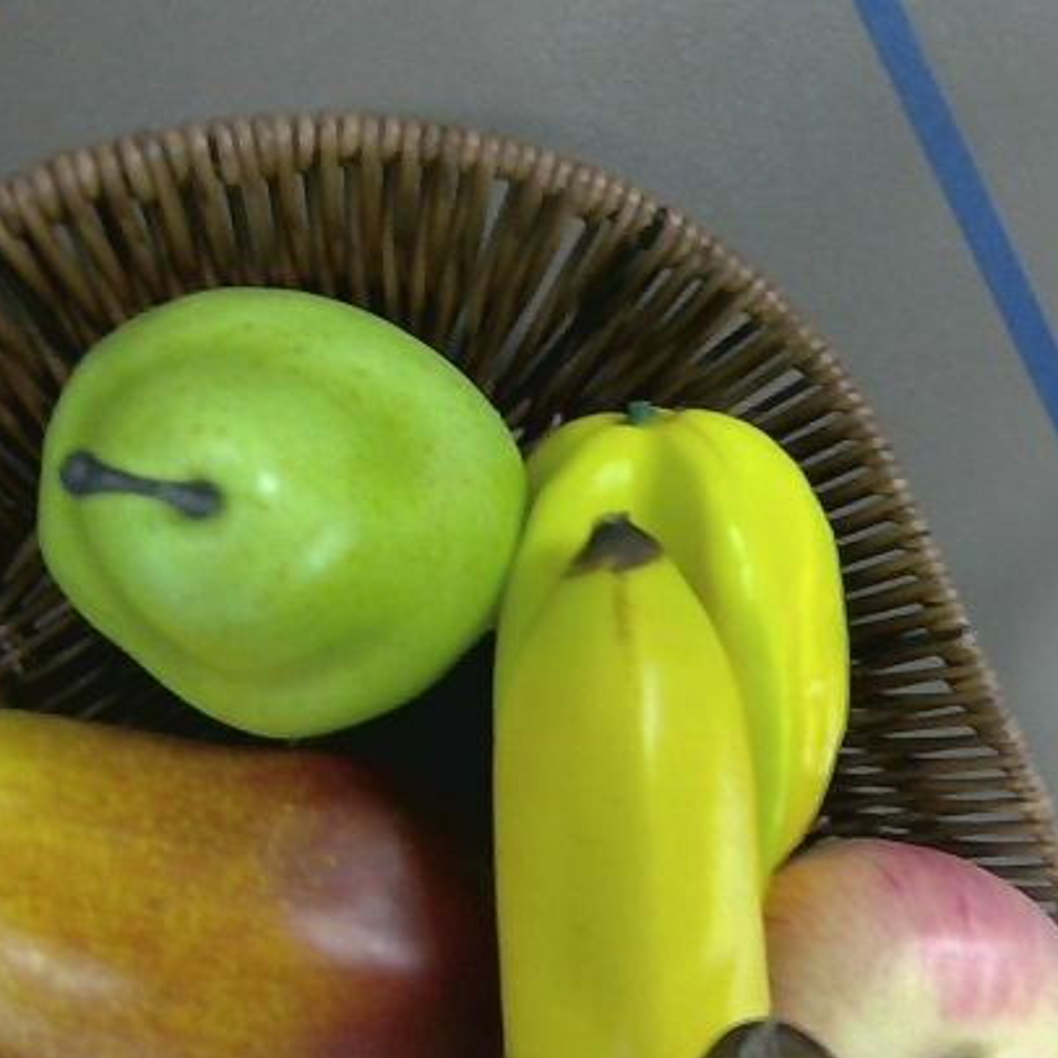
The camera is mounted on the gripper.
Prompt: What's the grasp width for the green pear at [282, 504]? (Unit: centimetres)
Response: 6.9 cm

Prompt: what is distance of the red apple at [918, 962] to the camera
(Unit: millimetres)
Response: 218 mm

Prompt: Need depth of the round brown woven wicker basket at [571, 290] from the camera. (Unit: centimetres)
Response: 22.4 cm

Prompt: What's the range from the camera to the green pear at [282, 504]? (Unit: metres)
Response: 0.154 m

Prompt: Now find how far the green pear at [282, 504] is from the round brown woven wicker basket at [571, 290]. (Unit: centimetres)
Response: 8.9 cm

